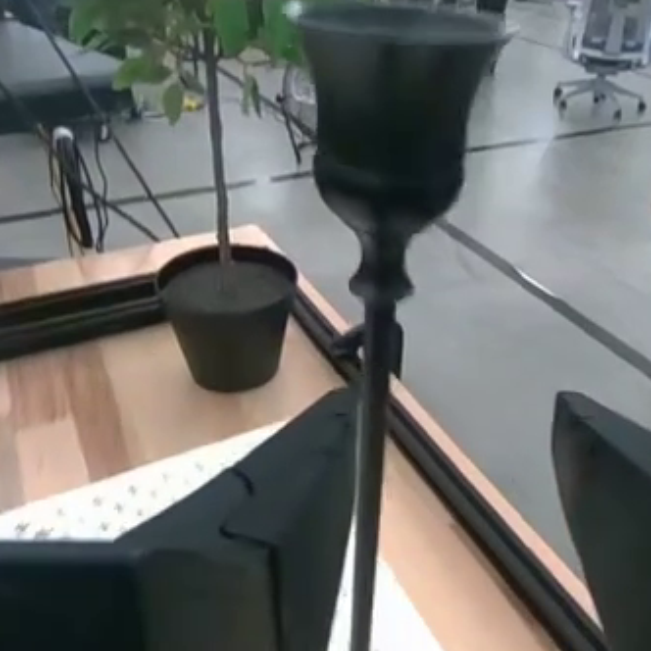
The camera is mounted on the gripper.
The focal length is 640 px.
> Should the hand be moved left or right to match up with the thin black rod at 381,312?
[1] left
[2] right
1
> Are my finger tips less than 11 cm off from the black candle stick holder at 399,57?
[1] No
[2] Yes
2
